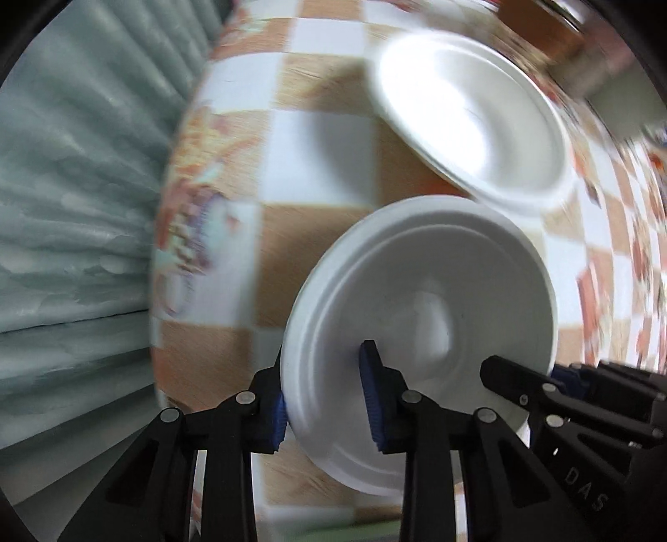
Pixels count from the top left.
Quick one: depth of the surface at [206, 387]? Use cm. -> 13.4 centimetres
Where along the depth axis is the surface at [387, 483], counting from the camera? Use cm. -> 8.2 centimetres
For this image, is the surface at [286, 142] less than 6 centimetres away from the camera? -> no
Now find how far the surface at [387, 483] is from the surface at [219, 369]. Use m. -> 0.108 metres
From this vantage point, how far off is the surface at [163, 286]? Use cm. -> 13.5 centimetres
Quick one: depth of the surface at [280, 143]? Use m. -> 0.134 metres
